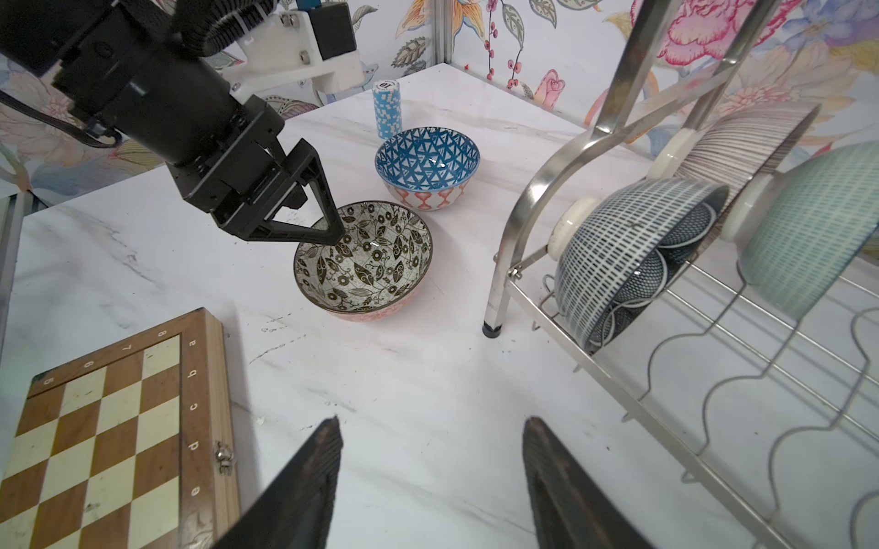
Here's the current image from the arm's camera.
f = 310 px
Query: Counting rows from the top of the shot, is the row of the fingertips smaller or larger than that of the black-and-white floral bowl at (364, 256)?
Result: larger
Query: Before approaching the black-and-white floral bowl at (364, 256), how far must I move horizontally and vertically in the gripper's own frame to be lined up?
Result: left by 0.06m, down by 0.05m
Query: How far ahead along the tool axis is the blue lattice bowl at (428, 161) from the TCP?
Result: 0.35m
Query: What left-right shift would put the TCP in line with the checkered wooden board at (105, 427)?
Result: left by 0.22m
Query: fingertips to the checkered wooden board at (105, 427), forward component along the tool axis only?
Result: 0.08m
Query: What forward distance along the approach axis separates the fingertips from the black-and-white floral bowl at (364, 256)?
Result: 0.22m
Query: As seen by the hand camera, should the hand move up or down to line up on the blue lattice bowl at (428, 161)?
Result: up
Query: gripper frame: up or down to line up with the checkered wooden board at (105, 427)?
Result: down
